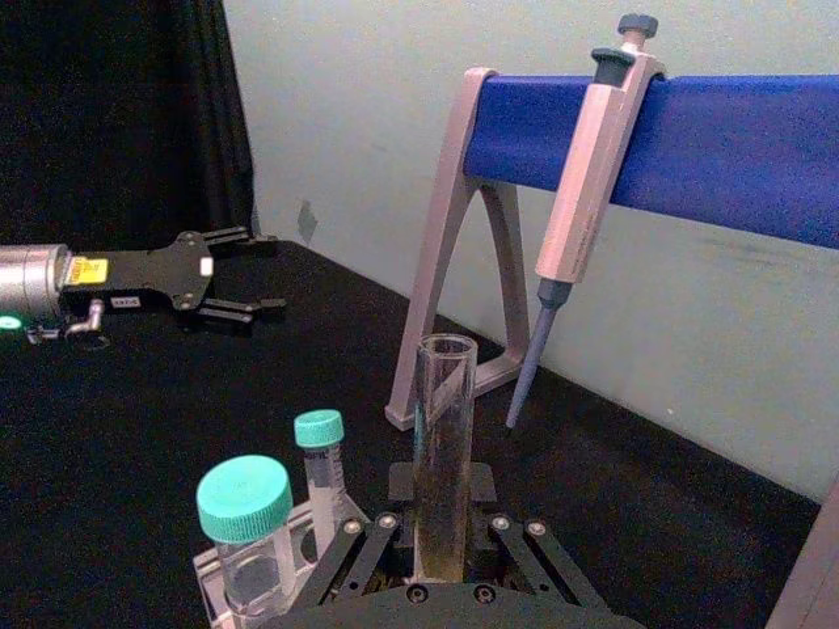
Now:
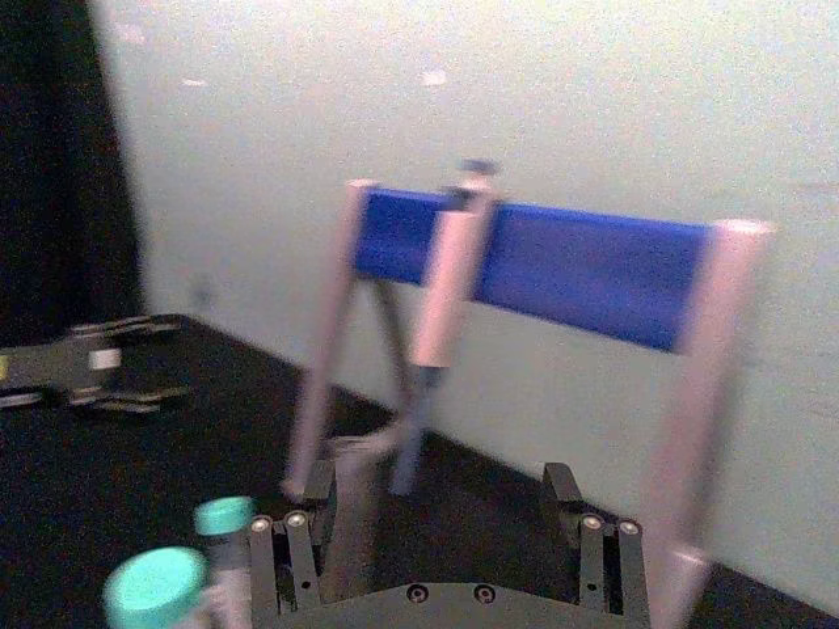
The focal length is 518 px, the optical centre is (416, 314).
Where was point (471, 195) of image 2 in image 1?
[621, 63]
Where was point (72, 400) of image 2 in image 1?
[175, 305]
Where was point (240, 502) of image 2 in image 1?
[337, 416]
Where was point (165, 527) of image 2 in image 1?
[265, 437]
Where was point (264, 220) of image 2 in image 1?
[366, 135]
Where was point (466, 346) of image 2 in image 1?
[585, 270]
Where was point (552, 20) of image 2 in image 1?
out of view
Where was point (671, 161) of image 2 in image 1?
out of view
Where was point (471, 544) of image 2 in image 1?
[582, 486]
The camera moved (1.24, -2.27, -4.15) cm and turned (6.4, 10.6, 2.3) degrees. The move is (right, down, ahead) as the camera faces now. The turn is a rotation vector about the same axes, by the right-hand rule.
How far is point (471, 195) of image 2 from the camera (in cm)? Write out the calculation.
Same point in image 1: (621, 63)
Lens distortion: small
Without the rotation = (621, 63) rotated by (-6.4, -10.6, -2.3) degrees = (502, 136)
Parallax in y = 136 − 195 = -59 px
Pixels from centre = 136 − 314 = -178 px
Depth = (focal length × move down − pixels from centre × move ahead) ÷ parallax = (518 × (-2.27) − (-178) × (-4.15)) ÷ (-59) = (-1175.86 − 738.7) ÷ (-59) = -1914.56 ÷ (-59) = 32.5 cm
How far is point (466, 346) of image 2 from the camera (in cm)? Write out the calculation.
Same point in image 1: (585, 270)
Lens distortion: small
Without the rotation = (585, 270) rotated by (-6.4, -10.6, -2.3) degrees = (483, 324)
Parallax in y = 324 − 346 = -22 px
Pixels from centre = 324 − 314 = 10 px
Depth = (focal length × move down − pixels from centre × move ahead) ÷ parallax = (518 × (-2.27) − 10 × (-4.15)) ÷ (-22) = (-1175.86 − (-41.5)) ÷ (-22) = -1134.36 ÷ (-22) = 51.6 cm
